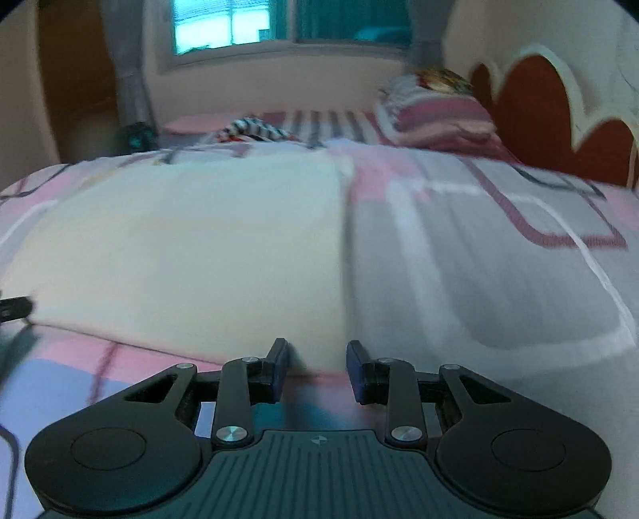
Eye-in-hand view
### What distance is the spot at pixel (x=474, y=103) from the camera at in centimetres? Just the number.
102.7

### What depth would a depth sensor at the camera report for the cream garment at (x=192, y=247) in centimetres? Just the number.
22.6

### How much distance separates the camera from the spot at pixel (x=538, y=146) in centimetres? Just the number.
93.9

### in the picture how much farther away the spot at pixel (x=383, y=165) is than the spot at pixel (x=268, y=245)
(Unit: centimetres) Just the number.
12.6

